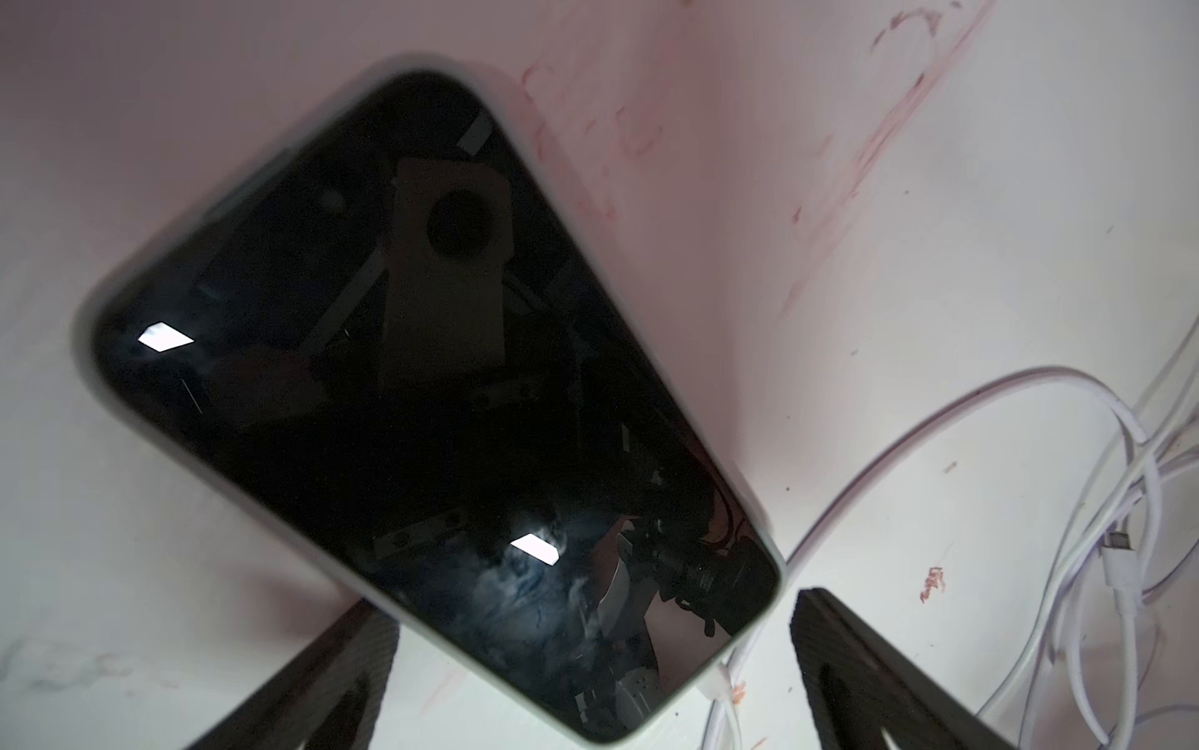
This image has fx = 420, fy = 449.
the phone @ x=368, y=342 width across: 0.073 m
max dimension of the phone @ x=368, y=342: 0.147 m
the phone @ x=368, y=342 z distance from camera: 0.071 m
